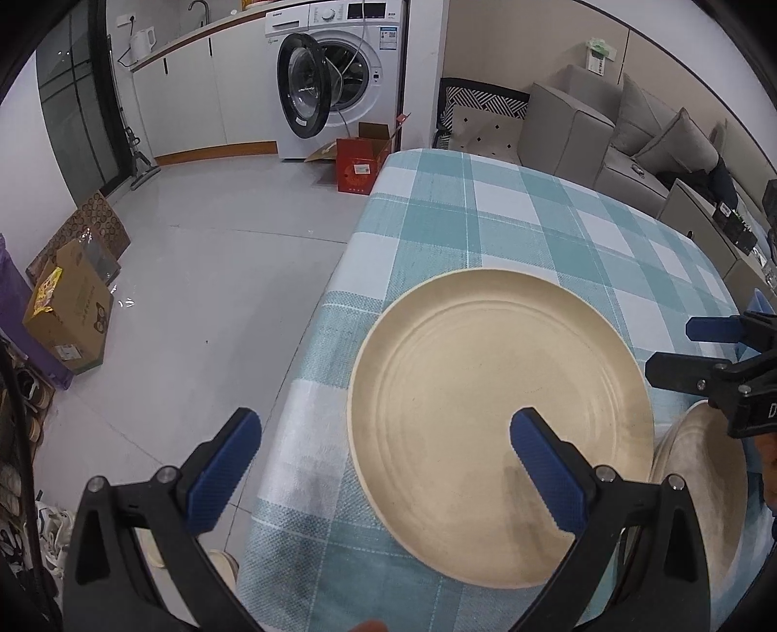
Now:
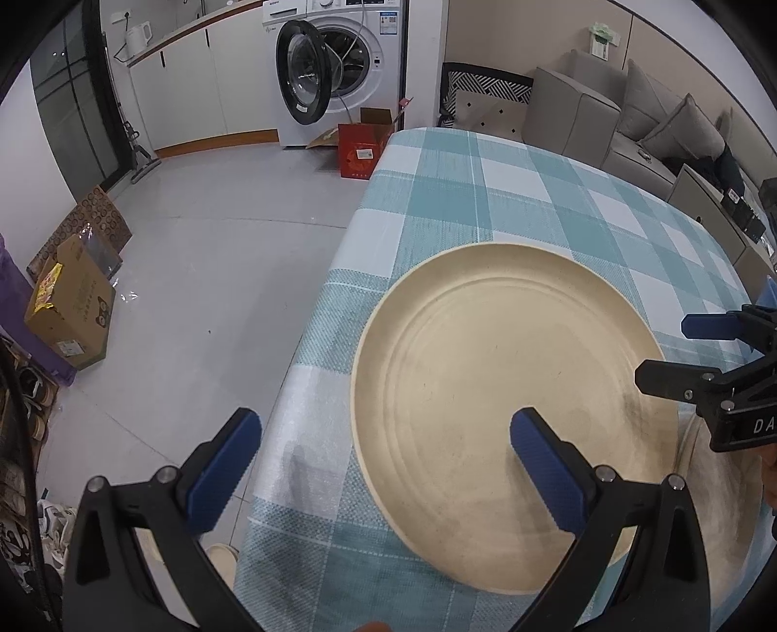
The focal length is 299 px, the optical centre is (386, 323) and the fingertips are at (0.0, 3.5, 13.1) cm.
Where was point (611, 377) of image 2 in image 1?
[590, 391]
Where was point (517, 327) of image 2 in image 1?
[502, 347]
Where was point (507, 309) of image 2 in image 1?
[493, 330]
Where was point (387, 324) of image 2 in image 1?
[381, 344]
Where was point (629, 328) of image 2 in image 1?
[609, 348]
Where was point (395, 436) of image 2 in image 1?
[388, 444]
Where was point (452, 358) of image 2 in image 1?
[441, 374]
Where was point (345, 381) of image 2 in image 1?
[342, 395]
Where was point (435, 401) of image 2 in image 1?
[425, 413]
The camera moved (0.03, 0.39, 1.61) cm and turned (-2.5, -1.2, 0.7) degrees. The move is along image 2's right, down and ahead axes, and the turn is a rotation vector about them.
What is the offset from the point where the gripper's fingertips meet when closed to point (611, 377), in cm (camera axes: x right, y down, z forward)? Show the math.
Match in image 1: (590, 391)
Lens distortion: too large to triangulate
Depth by eye ≈ 14.8 cm
Right of the camera ≈ 14.3 cm
Down from the camera ≈ 3.4 cm
Offset = (right, down, depth) − fingertips = (14.3, 3.4, 14.8) − (0.0, 3.5, 13.1) = (14.3, -0.1, 1.7) cm
Between the fingers? no
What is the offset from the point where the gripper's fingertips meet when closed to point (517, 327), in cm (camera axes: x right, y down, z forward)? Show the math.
Match in image 1: (502, 347)
Lens distortion: small
Corrected for the turn = (502, 347) rotated by (2.5, 1.2, -0.7) degrees = (509, 333)
Parallax in x = 509 − 517 = -8 px, too small to triangulate
Depth by eye ≈ 16.8 cm
Right of the camera ≈ 7.9 cm
Down from the camera ≈ 0.3 cm
Offset = (right, down, depth) − fingertips = (7.9, 0.3, 16.8) − (0.0, 3.5, 13.1) = (7.9, -3.2, 3.7) cm
Between the fingers? no
